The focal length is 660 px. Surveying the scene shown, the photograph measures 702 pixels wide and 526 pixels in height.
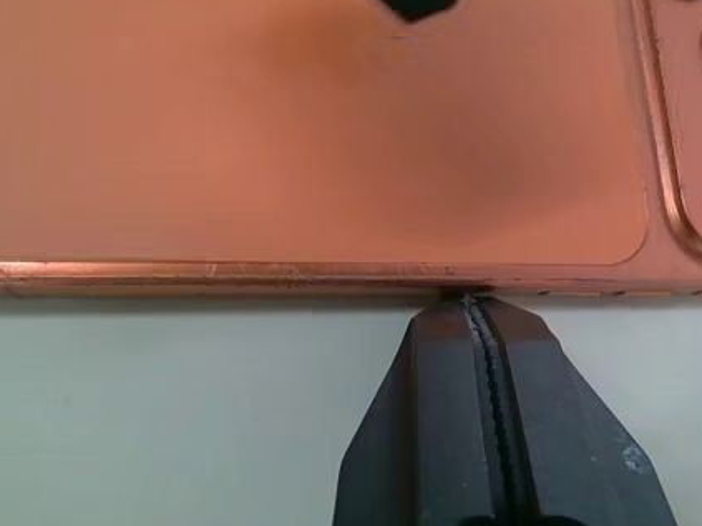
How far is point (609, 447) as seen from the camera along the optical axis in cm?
6.3

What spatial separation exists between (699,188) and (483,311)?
5.2cm

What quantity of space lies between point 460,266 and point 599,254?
24 millimetres

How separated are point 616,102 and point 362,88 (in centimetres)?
4.5

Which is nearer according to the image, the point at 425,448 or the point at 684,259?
the point at 425,448

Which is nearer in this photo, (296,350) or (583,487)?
(583,487)

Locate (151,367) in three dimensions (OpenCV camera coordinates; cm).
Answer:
(-2.7, 1.4, 9.1)

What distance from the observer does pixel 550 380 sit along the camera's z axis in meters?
0.068

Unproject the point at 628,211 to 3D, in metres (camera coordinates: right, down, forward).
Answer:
(0.045, -0.008, 0.103)

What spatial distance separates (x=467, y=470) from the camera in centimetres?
6.0

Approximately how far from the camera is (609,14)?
0.113 metres

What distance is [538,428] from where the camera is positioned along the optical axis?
63mm

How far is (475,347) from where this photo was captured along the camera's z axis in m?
0.076

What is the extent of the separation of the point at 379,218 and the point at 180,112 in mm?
31

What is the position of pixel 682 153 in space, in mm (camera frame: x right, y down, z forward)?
(56, -19, 106)

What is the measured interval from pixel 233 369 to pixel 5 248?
3.2cm

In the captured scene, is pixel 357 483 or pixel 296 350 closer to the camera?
pixel 357 483

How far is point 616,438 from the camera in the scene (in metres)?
0.064

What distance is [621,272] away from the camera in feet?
0.328

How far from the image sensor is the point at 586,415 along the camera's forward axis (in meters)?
0.065
